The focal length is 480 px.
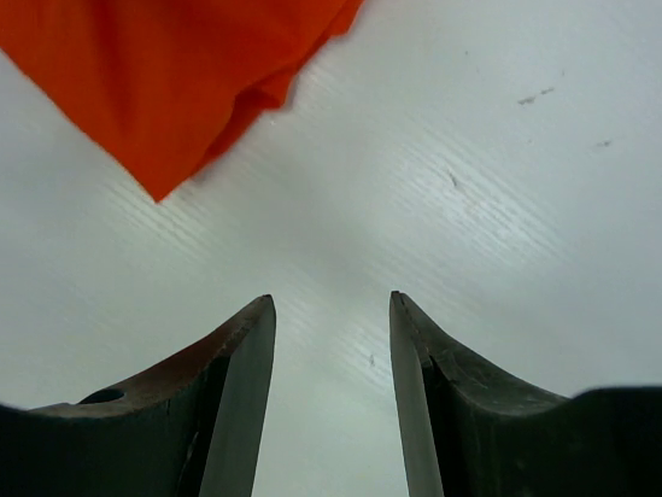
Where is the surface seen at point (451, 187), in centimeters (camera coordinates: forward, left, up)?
(23.5, -6.0, 3.0)

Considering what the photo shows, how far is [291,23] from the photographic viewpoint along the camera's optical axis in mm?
213

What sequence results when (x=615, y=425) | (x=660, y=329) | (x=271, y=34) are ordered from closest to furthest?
(x=615, y=425) → (x=271, y=34) → (x=660, y=329)

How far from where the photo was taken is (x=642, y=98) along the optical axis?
0.721 ft

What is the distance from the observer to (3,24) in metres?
0.224

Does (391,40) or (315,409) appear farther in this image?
(315,409)

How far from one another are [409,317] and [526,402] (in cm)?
5.3

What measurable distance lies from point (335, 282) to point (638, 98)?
17.3cm

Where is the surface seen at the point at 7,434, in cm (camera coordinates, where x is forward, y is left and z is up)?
(3.9, 2.6, -1.5)

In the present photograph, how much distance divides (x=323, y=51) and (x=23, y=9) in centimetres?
14.0

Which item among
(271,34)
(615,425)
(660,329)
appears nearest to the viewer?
(615,425)

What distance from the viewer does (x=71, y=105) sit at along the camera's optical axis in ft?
0.744

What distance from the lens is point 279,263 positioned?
0.249 m

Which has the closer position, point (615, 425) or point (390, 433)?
point (615, 425)

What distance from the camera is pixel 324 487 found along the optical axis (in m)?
0.283

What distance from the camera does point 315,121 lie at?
0.757 feet

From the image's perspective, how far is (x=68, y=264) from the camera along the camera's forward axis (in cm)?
25.6

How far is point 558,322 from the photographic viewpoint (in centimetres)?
24.9

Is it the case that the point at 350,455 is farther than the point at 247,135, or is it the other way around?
the point at 350,455

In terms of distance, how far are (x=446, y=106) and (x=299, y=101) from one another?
0.071 meters

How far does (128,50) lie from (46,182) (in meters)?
0.082

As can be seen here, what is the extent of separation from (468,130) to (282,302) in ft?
0.421

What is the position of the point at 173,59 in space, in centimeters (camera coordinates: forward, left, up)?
(21.7, 7.2, 8.6)
